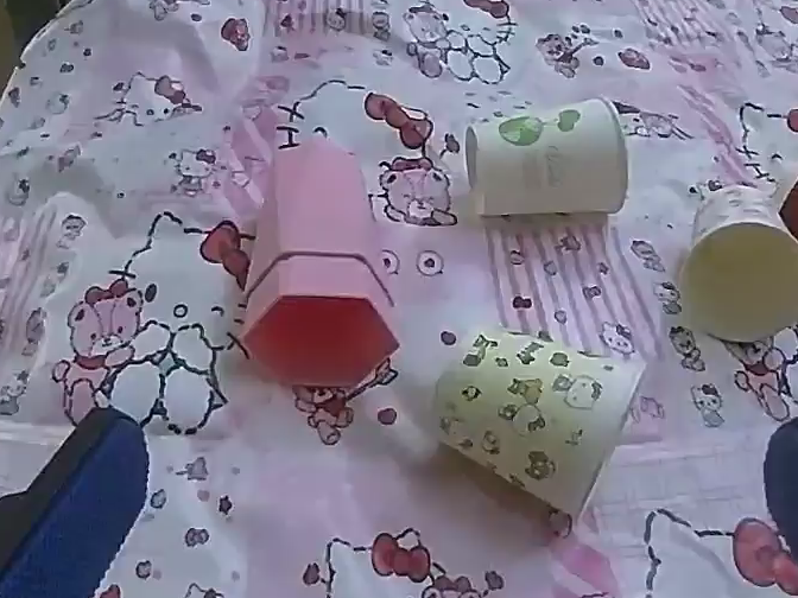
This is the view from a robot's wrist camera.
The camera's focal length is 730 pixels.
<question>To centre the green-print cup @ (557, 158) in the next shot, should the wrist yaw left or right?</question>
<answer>right</answer>
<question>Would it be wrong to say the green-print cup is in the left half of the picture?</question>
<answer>yes</answer>
